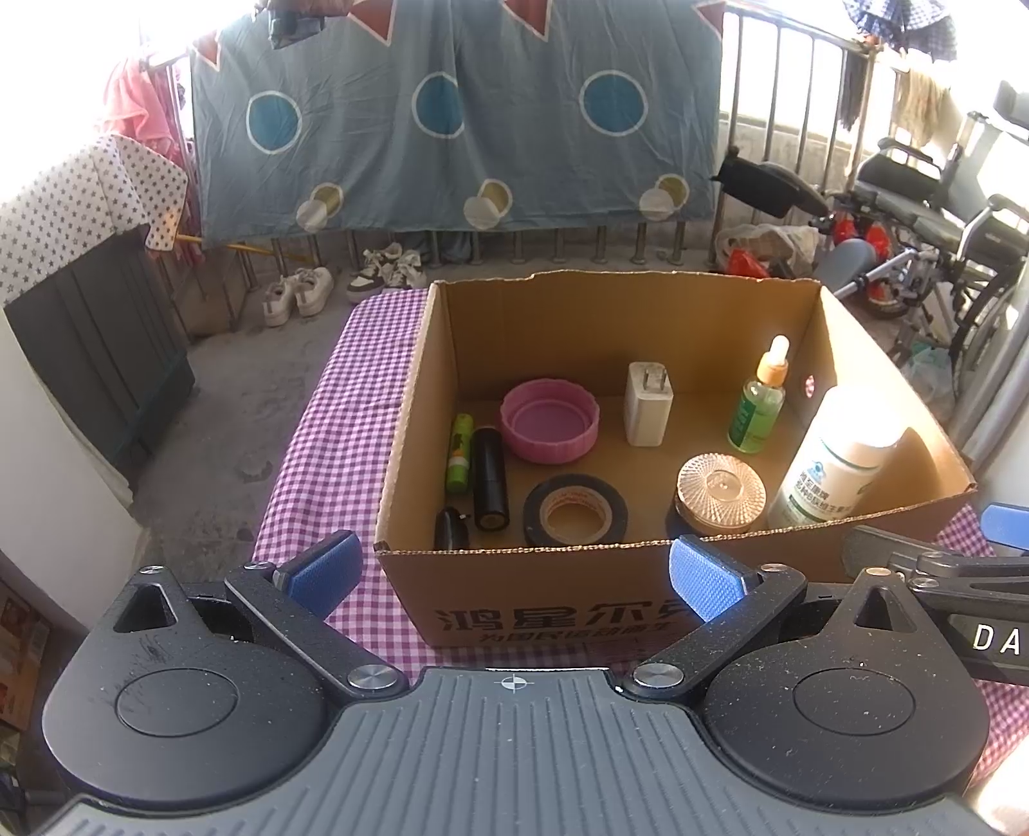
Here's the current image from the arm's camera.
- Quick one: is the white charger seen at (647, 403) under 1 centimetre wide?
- No.
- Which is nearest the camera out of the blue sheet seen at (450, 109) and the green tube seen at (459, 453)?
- The green tube.
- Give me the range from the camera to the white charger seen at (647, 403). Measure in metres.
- Approx. 0.302 metres.
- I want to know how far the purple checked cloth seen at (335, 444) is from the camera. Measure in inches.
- Approx. 14.1 inches.
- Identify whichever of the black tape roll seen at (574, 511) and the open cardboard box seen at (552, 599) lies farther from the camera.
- The black tape roll.
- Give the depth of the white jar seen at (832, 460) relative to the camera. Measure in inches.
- Approx. 8.1 inches.
